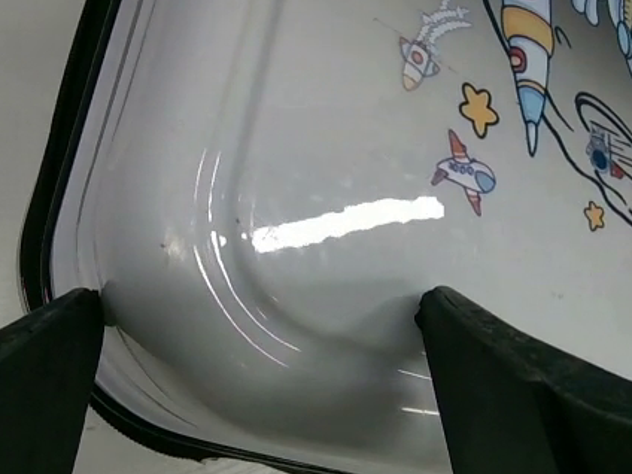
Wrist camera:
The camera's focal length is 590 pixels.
camera to the spot at pixel (553,446) distance pls
(in mm) Leave out the unit.
Answer:
80
please estimate depth for the spot at pixel (459,450)
(in mm) Leave out the unit.
Answer:
124
Camera distance of the spot at pixel (245,388) in mm? Leave out the unit.
Answer:
132
Between the spot at pixel (517,419) and the spot at pixel (251,237), how much farther out is the latter in mm? Leave out the unit.
Answer:
40
What is the distance between the spot at pixel (459,450) and the spot at pixel (251,237), measured point to point in mm? Leave out the unit.
Answer:
64
How far from the camera would you say the spot at pixel (228,157) is in mm? Leave out the unit.
Answer:
135
How far into the scene is the spot at pixel (190,334), counting from the camera in mm? Leave out the unit.
Answer:
130
